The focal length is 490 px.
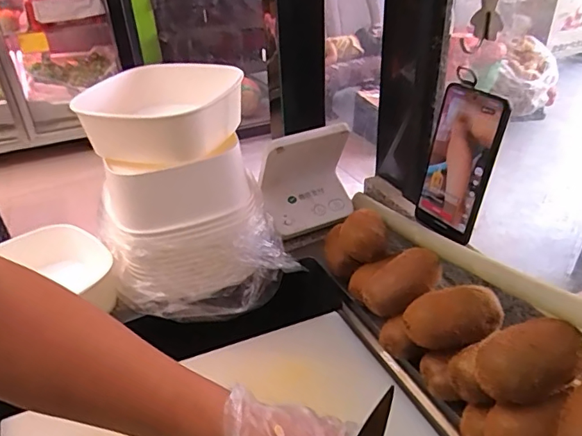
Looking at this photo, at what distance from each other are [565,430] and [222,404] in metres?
0.214

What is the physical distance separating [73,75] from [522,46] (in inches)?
91.74

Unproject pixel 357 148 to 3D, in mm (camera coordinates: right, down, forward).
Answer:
(339, -356, 2518)

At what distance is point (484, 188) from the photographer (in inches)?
19.49

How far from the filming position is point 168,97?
61.4 centimetres

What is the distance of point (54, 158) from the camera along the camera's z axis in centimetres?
241.6

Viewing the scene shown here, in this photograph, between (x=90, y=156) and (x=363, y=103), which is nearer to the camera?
(x=90, y=156)

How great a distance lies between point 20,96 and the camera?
2404 millimetres

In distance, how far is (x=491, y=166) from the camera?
1.575 ft

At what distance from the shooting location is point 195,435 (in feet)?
1.075

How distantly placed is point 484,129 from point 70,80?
258.4cm

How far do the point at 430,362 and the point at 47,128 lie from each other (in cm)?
242.4

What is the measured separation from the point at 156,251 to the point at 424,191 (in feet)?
0.990

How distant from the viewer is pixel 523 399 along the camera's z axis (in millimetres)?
327

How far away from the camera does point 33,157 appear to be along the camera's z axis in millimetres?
2422

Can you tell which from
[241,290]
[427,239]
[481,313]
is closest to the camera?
[481,313]

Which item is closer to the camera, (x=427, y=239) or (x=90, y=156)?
(x=427, y=239)

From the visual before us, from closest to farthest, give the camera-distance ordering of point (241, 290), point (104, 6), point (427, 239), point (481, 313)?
1. point (481, 313)
2. point (427, 239)
3. point (241, 290)
4. point (104, 6)

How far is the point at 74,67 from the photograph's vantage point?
2.617m

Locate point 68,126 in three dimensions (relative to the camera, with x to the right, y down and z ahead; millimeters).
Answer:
(-1077, -442, 2381)

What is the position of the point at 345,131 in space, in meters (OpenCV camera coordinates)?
(0.066, -0.105, 0.602)

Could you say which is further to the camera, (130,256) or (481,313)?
(130,256)

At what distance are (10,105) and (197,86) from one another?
7.349 feet
